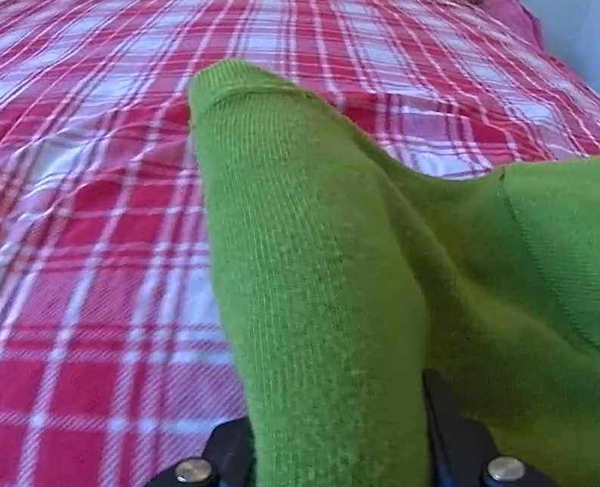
Can you tell how far point 180,400 is from the camera? Measure in m. Reply in plain English. Answer: I'd say 0.196m.
How far does point 525,313 sit from point 235,193? Measure in m. Reply in plain English. Answer: It's about 0.102m.
how far away is point 344,410 from point 408,302
Measure in m. Reply in plain English. Answer: I get 0.041m.
point 170,429 further from lens than point 235,193
Answer yes or no. Answer: Yes
